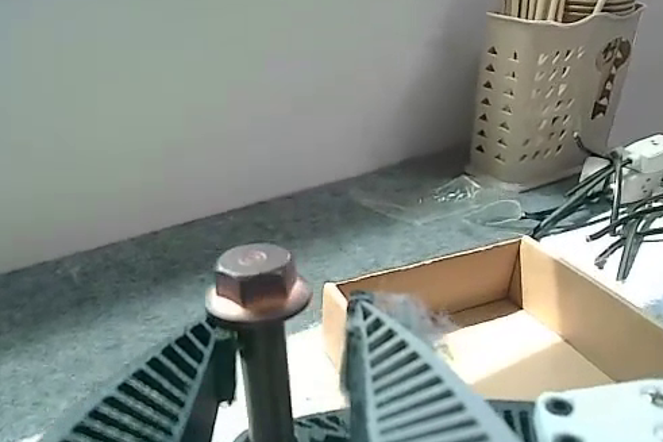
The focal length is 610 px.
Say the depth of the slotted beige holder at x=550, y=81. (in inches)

21.6

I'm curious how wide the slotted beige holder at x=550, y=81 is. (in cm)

14.3

